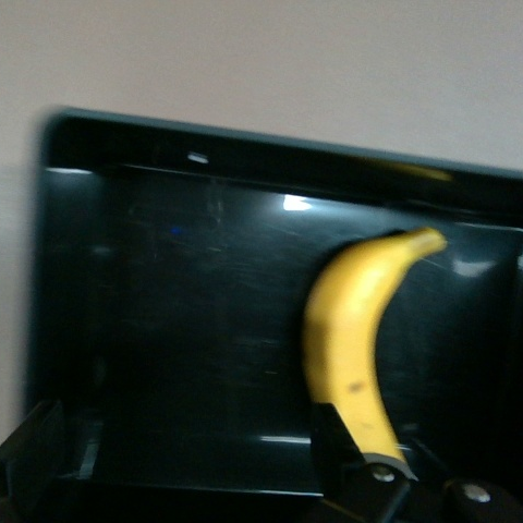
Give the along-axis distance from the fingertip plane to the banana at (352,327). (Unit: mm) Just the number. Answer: 93
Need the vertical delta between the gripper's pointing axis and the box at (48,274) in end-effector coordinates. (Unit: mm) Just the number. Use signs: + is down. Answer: -55
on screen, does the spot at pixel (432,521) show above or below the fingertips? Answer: below
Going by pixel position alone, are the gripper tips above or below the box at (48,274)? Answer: below
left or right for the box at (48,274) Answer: left
